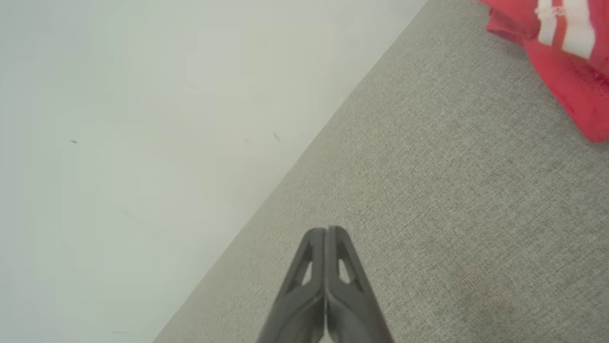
Is pixel (585, 261) more than 6 cm from where the picture was taken? Reply YES or NO.
=> YES
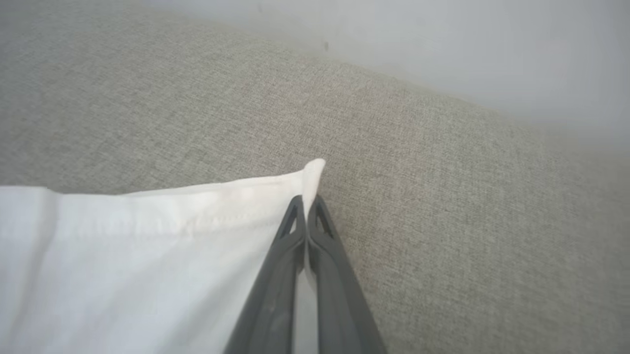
Is pixel (360, 37) more than 40 cm from where the picture was taken? Reply YES or NO.
=> NO
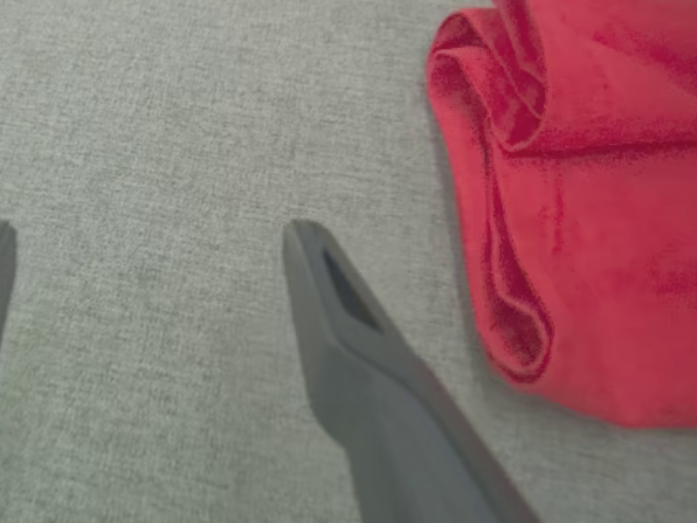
Is pixel (284, 349) more than 8.4 cm from where the picture was taken? Reply YES or NO.
=> YES
